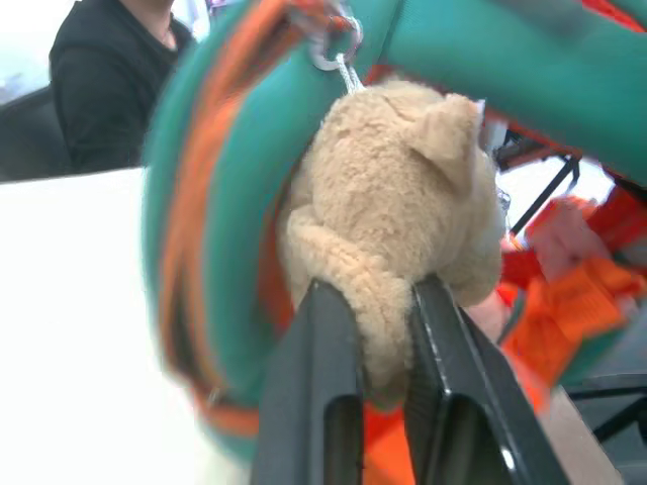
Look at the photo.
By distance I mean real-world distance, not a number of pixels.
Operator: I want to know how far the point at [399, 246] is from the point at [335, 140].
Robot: About 26 millimeters.
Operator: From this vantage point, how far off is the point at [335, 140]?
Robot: About 85 millimeters.
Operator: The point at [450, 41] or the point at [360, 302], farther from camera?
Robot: The point at [450, 41].
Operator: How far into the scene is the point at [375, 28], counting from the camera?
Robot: About 96 millimeters.
